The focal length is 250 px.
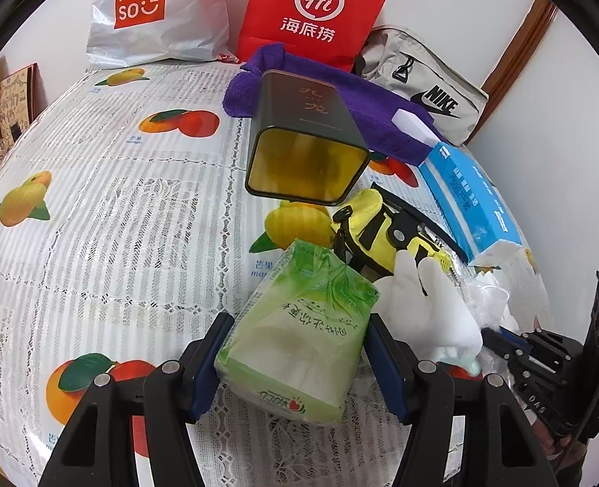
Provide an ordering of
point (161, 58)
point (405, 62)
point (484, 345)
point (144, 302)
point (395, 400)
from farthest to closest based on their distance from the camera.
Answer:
point (405, 62) > point (161, 58) > point (484, 345) > point (144, 302) > point (395, 400)

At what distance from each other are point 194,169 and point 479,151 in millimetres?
847

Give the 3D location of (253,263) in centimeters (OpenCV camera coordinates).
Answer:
(-2.8, 1.2, 15.2)

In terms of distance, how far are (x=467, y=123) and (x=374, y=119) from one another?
39.8cm

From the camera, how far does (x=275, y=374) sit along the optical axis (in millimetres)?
77

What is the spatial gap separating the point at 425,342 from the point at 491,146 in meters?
0.802

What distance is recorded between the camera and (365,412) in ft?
0.393

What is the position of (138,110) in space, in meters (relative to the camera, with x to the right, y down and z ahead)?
(-0.173, -0.146, 0.201)

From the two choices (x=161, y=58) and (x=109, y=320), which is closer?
(x=109, y=320)

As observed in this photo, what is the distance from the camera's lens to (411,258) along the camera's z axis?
0.153 m

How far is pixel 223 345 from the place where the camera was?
84 mm

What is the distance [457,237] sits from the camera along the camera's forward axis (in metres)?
0.247

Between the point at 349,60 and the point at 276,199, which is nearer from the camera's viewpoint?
the point at 276,199

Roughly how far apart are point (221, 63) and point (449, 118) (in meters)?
0.478

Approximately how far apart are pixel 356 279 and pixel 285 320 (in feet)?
0.131

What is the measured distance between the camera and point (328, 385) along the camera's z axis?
0.079 metres

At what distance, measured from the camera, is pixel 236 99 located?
223 mm

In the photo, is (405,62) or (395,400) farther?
(405,62)

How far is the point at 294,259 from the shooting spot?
114 mm

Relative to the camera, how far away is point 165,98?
22.5cm

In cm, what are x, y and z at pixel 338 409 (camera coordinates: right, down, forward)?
(1.4, 5.9, 7.4)

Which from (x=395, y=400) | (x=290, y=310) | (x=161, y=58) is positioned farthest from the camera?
(x=161, y=58)
